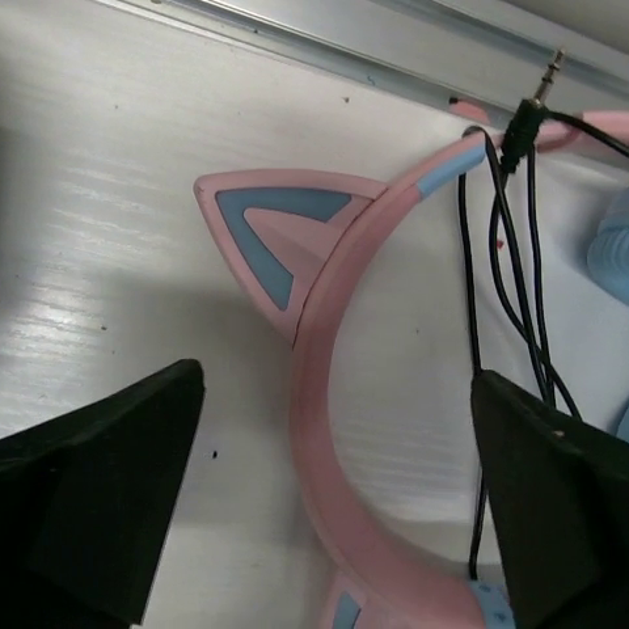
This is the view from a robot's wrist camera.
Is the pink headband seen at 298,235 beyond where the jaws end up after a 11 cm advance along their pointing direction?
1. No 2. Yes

1

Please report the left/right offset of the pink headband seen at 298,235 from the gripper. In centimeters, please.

left 1.3 cm

